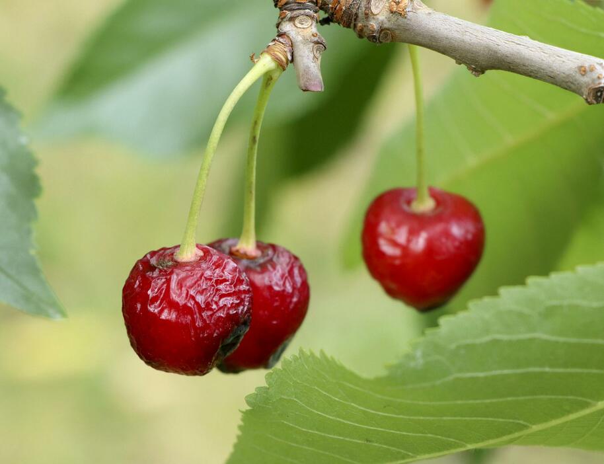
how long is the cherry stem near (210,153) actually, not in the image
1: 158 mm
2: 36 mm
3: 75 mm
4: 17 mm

2: 36 mm

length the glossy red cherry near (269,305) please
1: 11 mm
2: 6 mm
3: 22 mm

3: 22 mm

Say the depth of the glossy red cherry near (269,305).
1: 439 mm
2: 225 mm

2: 225 mm

